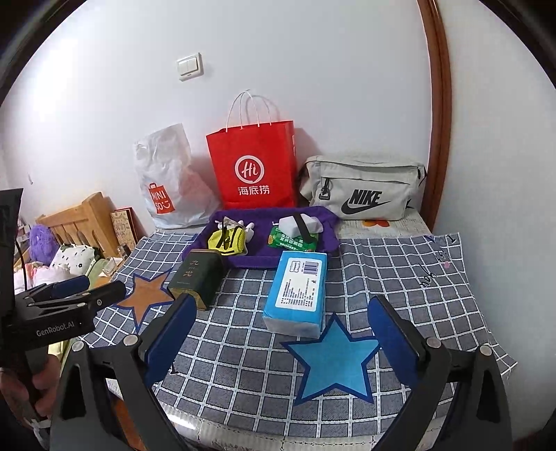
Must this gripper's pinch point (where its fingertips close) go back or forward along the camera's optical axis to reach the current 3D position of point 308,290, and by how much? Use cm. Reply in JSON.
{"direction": "forward", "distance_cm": 21.5}

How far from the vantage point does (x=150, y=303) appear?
40.4cm

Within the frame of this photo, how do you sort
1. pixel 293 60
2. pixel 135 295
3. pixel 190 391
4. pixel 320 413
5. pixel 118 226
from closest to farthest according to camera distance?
pixel 320 413, pixel 190 391, pixel 135 295, pixel 293 60, pixel 118 226

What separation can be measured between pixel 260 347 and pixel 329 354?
0.12 meters

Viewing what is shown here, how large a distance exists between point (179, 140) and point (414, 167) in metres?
0.68

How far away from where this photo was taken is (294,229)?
48.1 centimetres

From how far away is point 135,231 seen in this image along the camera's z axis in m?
0.88

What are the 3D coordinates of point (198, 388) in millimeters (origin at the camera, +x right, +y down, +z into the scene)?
(-135, 244, 258)

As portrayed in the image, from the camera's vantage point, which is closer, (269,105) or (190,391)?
(190,391)

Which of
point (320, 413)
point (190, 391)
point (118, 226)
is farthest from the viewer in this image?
point (118, 226)

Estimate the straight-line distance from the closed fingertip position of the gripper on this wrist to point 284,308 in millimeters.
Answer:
206

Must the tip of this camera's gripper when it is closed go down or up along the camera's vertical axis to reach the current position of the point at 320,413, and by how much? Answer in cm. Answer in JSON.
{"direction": "down", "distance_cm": 21.0}

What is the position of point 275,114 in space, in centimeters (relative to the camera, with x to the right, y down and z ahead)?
(-2.1, -37.7, 58.8)

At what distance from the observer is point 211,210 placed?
2.150 ft

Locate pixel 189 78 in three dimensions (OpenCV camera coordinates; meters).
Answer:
(-0.306, -0.523, 0.515)

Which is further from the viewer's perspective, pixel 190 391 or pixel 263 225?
pixel 263 225

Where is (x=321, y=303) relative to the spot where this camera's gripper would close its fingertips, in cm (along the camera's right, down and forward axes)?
(6.2, 7.1, 19.8)

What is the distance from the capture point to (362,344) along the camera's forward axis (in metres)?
0.30

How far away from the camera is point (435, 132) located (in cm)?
51.6

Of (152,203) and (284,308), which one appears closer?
(284,308)

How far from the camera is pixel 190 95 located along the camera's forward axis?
1.819ft

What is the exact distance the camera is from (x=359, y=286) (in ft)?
1.28

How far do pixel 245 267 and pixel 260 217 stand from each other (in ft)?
0.64

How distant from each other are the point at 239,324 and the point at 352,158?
512 mm

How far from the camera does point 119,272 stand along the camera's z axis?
1.580 ft

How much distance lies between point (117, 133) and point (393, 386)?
1.16 metres

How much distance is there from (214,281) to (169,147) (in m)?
0.38
